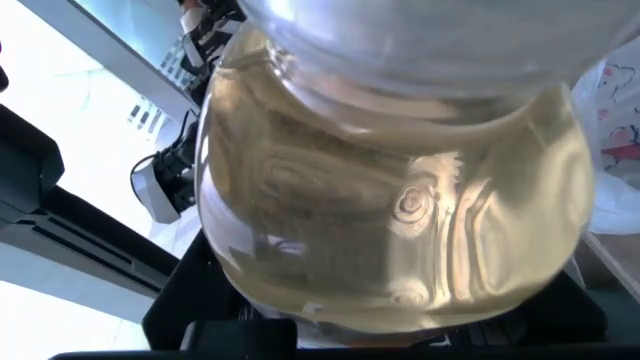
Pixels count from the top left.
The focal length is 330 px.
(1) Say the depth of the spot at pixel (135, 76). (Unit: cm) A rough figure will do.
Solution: 210cm.
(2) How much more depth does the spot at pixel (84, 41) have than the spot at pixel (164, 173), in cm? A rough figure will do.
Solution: 133cm.
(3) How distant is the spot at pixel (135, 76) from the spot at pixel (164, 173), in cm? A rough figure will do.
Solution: 190cm.
